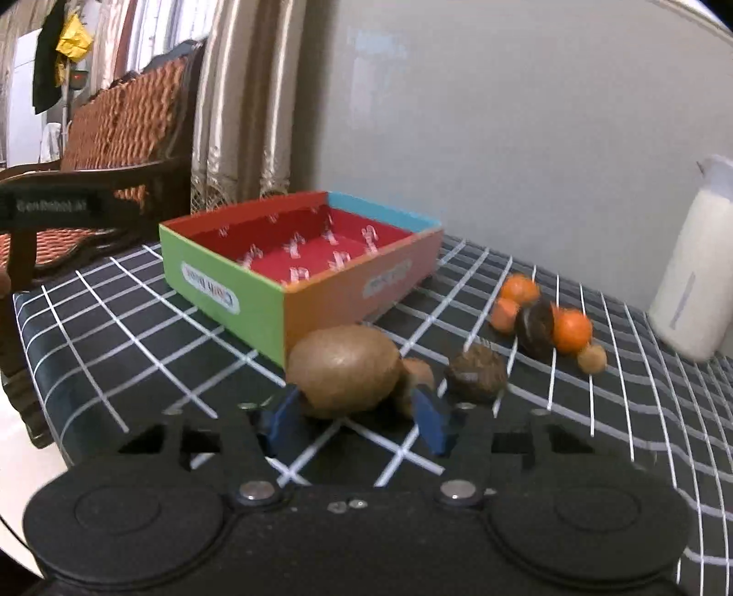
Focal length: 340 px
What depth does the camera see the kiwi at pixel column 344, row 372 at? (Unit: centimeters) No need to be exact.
14 centimeters
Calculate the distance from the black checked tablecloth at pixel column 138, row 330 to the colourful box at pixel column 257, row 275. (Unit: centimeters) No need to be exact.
12 centimeters
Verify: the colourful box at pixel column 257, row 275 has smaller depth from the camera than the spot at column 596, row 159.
yep
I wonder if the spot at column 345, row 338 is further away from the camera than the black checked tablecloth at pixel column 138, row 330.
nope
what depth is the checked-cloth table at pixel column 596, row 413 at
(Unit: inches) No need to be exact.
8 inches
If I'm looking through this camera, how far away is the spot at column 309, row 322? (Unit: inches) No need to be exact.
8 inches
